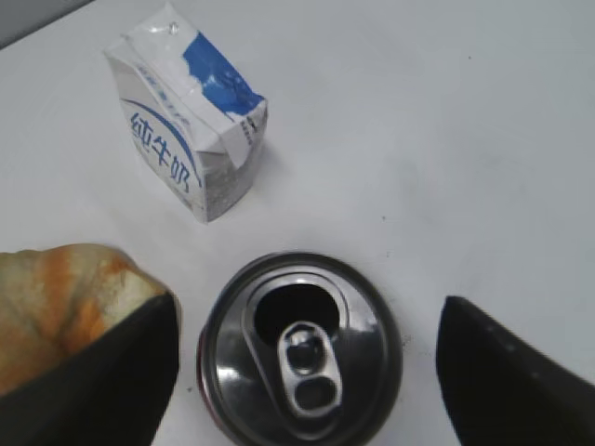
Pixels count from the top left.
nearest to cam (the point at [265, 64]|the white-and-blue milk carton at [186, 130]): The white-and-blue milk carton at [186, 130]
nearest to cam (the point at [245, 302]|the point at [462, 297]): The point at [245, 302]
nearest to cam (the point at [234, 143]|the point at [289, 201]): The point at [234, 143]
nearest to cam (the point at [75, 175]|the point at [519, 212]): The point at [75, 175]
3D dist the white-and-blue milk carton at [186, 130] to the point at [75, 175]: 12 cm
